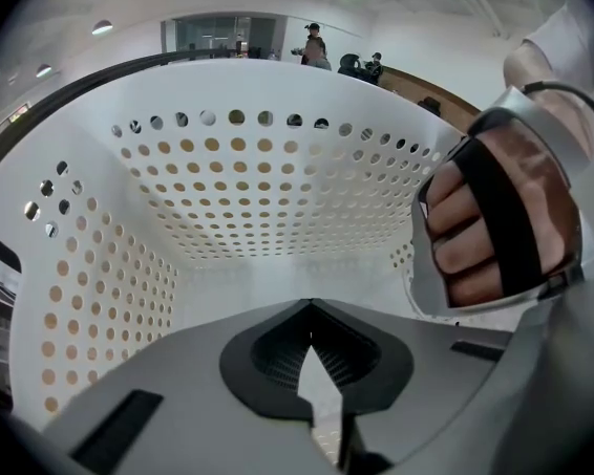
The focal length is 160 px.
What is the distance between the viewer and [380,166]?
0.107 meters

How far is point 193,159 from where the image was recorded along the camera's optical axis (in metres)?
0.085

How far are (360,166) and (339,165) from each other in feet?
0.057

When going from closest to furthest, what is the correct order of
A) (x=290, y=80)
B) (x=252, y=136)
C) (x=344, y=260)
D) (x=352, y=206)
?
(x=290, y=80), (x=252, y=136), (x=352, y=206), (x=344, y=260)

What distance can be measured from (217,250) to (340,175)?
152mm

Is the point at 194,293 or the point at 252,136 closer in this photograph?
the point at 252,136

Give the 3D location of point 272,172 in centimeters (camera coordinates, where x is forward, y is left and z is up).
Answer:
(10.2, 1.7, 4.4)

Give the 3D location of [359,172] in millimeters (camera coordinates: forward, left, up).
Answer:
(110, -48, 50)

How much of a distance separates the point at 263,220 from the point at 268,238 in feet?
0.097

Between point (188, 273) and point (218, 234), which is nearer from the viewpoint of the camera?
point (218, 234)

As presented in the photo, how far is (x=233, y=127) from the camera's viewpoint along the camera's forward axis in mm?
74

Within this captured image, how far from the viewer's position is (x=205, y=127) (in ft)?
0.232

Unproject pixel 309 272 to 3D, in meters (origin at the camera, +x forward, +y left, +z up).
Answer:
(0.218, -0.016, -0.048)

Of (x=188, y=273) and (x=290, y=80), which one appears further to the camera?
(x=188, y=273)

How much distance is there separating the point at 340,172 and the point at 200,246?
0.163 m

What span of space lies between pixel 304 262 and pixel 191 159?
17.8cm

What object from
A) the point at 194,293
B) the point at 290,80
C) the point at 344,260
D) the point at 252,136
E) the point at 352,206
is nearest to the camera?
the point at 290,80

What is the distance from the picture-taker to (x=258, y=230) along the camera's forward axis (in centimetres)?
15.4

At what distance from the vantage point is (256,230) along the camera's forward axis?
0.503 feet

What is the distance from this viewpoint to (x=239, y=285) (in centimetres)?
19.8

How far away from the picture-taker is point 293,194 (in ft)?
0.401

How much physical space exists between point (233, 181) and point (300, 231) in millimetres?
85

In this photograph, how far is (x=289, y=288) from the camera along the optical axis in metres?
0.207
